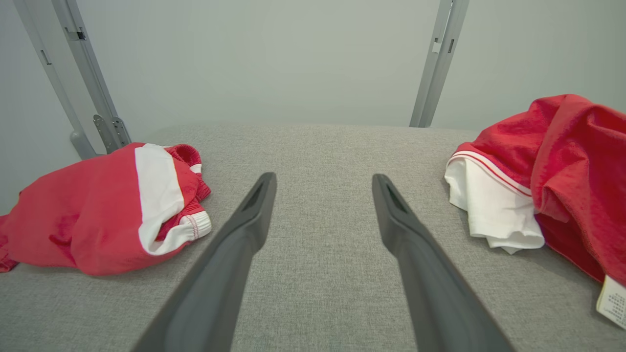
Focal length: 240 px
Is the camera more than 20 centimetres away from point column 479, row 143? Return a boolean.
true
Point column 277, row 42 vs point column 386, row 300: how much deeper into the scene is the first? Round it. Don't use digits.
forty-seven centimetres
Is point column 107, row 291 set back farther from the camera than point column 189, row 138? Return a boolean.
false
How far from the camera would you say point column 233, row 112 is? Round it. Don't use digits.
seventy-seven centimetres
